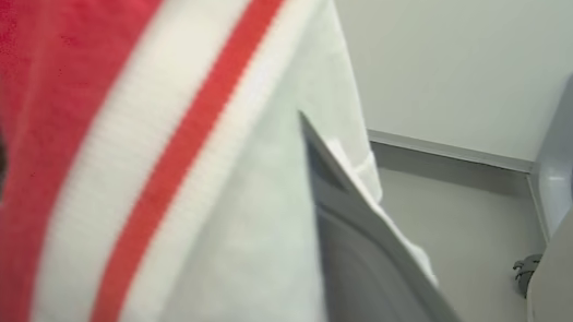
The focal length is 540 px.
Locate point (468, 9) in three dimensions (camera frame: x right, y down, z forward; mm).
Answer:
(230, -197, 746)

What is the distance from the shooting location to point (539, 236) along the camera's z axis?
0.860 metres

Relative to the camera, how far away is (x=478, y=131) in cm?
85.0

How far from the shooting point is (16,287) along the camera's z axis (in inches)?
2.87

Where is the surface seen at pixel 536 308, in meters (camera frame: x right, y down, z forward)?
(0.220, 0.130, 0.586)

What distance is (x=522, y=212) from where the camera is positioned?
89.5 cm

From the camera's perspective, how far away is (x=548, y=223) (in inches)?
30.83

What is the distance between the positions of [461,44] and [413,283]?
750 millimetres

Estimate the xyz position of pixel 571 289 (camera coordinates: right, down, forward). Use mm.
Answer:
(219, 98, 514)

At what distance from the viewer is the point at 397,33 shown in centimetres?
78.1

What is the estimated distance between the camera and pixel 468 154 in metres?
0.873

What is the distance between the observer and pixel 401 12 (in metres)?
0.763

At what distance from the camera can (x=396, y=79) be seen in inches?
32.38
